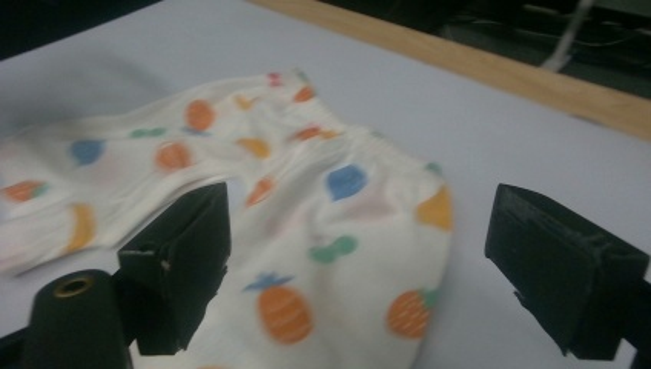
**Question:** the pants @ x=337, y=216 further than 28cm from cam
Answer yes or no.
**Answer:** No

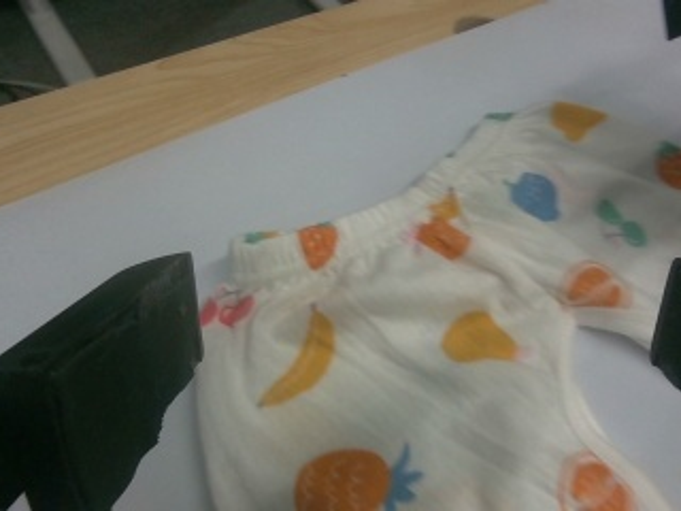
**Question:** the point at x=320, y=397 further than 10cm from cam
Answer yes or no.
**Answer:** Yes

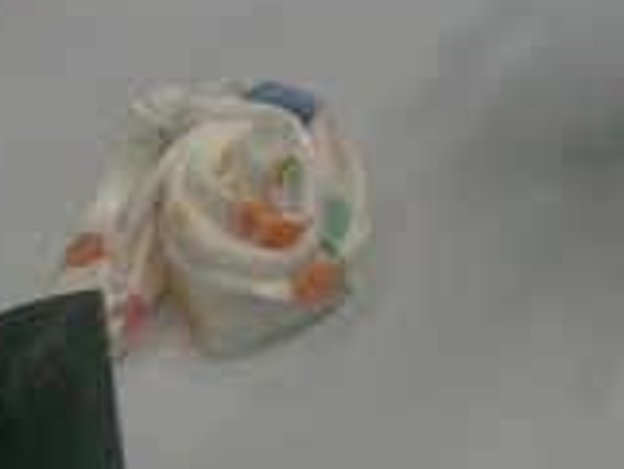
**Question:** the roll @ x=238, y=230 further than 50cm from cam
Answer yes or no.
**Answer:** No

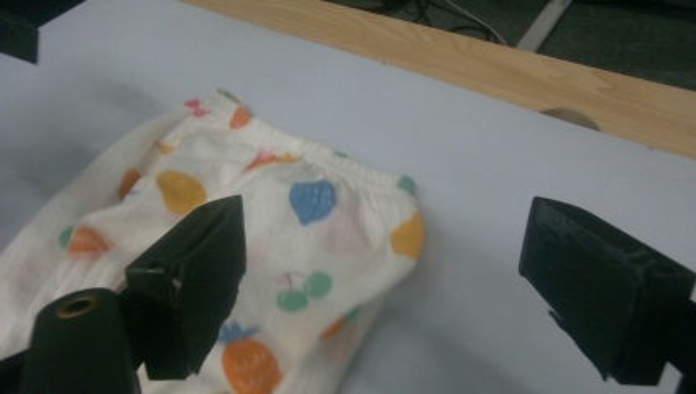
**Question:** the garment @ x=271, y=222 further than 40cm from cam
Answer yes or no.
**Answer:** No

